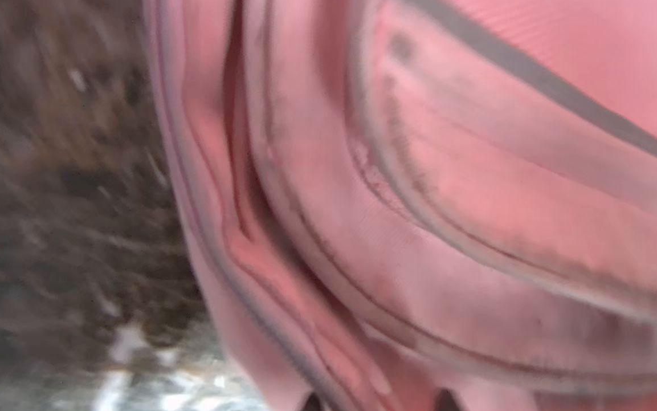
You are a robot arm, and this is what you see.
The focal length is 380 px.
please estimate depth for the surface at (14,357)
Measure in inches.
4.6 inches
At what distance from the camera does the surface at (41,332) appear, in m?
0.119 meters
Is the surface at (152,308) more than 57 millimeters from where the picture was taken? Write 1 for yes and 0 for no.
1
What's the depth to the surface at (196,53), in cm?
10.2 centimeters
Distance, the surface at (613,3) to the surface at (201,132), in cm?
13.7 centimeters
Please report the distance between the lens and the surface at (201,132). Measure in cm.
10.6 centimeters
